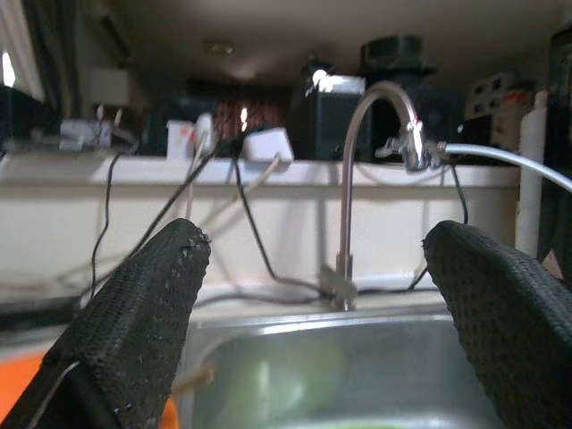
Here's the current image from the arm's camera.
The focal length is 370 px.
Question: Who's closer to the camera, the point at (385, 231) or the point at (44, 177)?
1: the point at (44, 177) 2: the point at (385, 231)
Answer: 1

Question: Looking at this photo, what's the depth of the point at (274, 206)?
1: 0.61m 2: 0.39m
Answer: 1

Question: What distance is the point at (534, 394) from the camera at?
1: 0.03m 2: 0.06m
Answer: 2

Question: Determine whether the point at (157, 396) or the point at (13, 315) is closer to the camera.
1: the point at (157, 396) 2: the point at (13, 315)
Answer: 1

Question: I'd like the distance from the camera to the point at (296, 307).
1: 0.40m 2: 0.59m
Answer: 2

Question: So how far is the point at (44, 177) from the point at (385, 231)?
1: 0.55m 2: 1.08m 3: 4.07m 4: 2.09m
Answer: 1

